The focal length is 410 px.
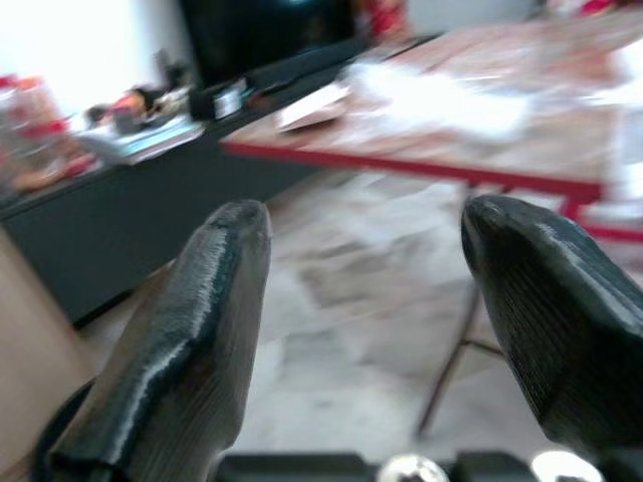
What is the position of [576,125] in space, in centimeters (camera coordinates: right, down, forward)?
(25.1, -10.7, 39.8)

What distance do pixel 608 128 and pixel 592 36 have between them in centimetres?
50.1

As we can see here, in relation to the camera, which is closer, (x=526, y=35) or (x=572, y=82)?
(x=572, y=82)

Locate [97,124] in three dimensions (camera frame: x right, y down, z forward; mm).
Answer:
(-697, -349, 1291)

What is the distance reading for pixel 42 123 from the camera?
1.044 m

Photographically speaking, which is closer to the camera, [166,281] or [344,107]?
[166,281]

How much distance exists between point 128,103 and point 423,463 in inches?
50.63

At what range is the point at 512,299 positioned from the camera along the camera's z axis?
0.074 meters

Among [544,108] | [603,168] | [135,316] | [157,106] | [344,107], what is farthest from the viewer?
[157,106]

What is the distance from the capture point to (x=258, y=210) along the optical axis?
8.4 centimetres

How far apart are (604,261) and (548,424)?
29 mm

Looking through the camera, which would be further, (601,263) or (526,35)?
(526,35)

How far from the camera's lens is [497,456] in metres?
0.050

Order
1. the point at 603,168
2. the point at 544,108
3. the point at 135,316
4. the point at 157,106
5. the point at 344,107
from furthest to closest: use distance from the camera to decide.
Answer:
the point at 157,106 → the point at 344,107 → the point at 544,108 → the point at 603,168 → the point at 135,316

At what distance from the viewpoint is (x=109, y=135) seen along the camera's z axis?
1130 mm

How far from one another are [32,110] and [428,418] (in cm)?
118.1

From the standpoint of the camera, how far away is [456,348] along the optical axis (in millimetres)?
900

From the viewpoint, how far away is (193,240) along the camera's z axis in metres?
0.070

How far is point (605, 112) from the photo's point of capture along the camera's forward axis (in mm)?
410

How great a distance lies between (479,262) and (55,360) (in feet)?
3.570

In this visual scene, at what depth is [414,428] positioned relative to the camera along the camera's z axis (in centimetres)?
90.5

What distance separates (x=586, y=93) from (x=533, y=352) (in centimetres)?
51.9

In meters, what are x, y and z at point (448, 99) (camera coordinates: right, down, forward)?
(0.168, -0.175, 0.530)
